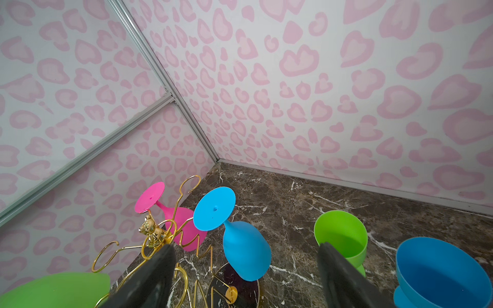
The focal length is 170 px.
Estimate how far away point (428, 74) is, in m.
0.310
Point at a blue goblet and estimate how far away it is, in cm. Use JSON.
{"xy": [247, 248], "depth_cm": 30.0}
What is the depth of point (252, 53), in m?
0.482
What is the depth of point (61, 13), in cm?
55.0
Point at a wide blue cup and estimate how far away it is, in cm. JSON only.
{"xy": [442, 278], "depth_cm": 25.6}
